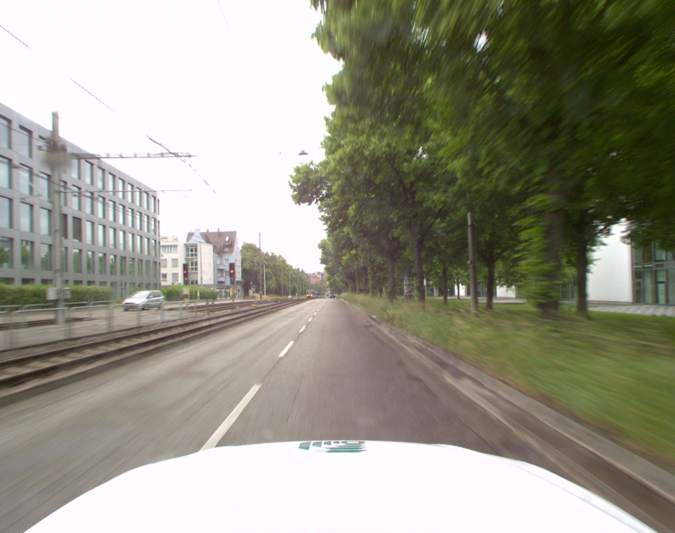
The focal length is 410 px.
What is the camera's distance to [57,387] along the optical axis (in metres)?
6.20

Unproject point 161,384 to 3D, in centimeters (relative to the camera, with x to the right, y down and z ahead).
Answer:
(-298, 196, 669)

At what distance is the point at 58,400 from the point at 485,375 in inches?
249

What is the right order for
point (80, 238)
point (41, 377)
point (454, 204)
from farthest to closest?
point (80, 238)
point (454, 204)
point (41, 377)

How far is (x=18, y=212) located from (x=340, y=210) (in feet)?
112

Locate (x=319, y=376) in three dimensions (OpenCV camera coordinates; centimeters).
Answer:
(-33, 199, 732)

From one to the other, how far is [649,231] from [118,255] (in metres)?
55.8

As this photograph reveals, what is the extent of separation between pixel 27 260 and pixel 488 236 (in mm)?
41026

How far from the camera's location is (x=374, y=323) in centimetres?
1929

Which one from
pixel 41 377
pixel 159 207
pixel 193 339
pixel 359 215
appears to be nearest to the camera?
pixel 41 377

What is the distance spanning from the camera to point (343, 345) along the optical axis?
11.6 metres

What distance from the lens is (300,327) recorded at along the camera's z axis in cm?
1736

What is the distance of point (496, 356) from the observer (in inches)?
241

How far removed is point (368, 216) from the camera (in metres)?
20.9

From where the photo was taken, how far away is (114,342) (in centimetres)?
1250

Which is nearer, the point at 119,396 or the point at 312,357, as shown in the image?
the point at 119,396

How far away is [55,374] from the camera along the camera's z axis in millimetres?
7530

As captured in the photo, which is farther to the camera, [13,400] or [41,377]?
[41,377]

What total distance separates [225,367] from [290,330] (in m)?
7.71

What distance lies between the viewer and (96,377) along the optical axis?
716 cm

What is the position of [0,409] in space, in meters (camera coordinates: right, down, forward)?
(-4.40, 1.84, 5.09)

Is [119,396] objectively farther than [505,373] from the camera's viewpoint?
Yes

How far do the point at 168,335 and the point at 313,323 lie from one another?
273 inches
